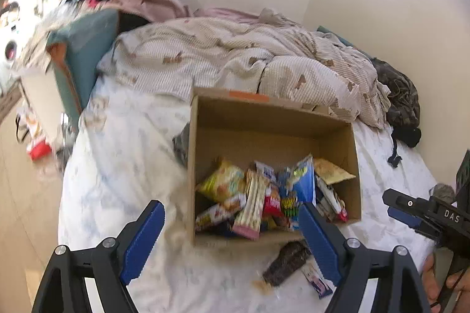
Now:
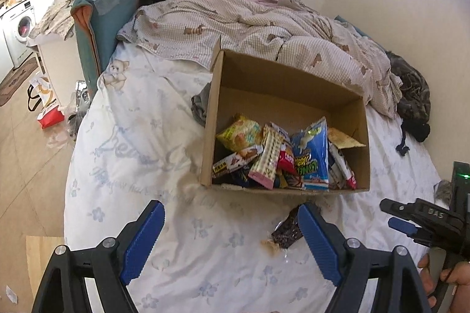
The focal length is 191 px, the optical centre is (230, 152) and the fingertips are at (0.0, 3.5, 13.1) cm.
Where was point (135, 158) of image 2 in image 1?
[121, 209]
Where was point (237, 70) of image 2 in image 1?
[214, 114]
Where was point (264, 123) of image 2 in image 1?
[248, 166]
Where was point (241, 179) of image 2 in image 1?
[226, 229]
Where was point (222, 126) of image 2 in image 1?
[204, 175]
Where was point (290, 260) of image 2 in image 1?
[283, 296]
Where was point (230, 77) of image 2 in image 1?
[207, 122]
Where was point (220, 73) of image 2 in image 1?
[196, 121]
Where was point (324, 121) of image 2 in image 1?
[310, 159]
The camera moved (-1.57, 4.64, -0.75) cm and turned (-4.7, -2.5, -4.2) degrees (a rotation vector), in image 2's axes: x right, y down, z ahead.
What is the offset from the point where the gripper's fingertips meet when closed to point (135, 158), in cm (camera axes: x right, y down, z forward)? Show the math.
In image 1: (121, 209)
Lens distortion: too large to triangulate
Estimated depth ~ 28.0 cm
Right of the camera ~ -15.2 cm
Down from the camera ~ 1.0 cm
From the fingertips = (right, down, depth) - fingertips = (-15.2, 1.0, 28.0) - (0.0, 3.5, 13.1) = (-15.2, -2.5, 14.9) cm
Between the fingers? no
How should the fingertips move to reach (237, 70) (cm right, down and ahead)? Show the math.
In image 1: (214, 114)
Lens distortion: too large to triangulate
Estimated depth ~ 27.9 cm
Right of the camera ~ 1.0 cm
Down from the camera ~ -12.8 cm
From the fingertips = (right, down, depth) - fingertips = (1.0, -12.8, 27.9) - (0.0, 3.5, 13.1) = (1.0, -16.3, 14.8) cm
Between the fingers? no
